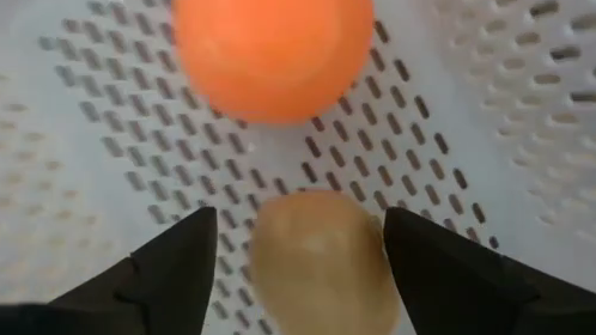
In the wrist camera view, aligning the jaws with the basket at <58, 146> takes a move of 3 in left and 1 in up.
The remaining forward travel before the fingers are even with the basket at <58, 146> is 1 in.
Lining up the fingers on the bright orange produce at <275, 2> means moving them 0 in left and 2 in up.
